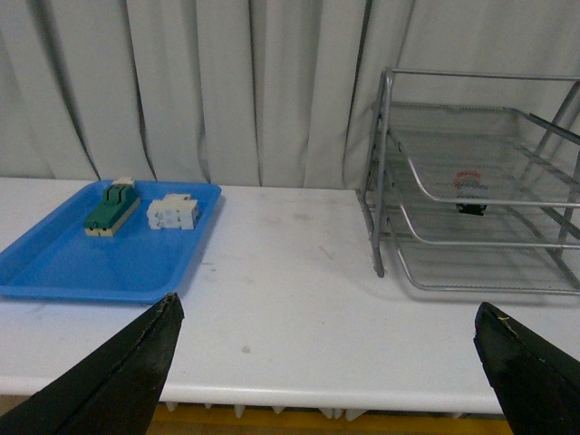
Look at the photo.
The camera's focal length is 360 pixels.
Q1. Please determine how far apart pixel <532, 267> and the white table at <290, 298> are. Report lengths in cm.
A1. 37.8cm

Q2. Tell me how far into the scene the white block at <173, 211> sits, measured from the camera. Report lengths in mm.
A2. 589mm

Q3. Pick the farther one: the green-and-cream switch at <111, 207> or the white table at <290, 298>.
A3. The green-and-cream switch

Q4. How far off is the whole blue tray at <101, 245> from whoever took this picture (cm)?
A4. 57.0cm

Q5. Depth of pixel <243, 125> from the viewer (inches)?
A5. 26.4in

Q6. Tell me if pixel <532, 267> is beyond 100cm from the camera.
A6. Nope

